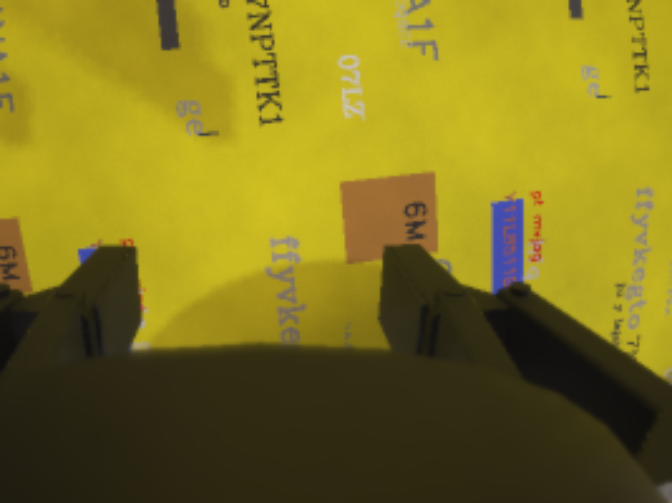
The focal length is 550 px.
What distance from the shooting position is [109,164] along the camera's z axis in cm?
19.9

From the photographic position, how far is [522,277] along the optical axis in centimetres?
23.7

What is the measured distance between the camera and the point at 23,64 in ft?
0.60

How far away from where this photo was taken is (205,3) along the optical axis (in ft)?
0.61

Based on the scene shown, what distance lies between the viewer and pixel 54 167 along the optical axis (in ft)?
0.64

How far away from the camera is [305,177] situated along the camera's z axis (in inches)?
8.32

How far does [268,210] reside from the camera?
0.698 ft
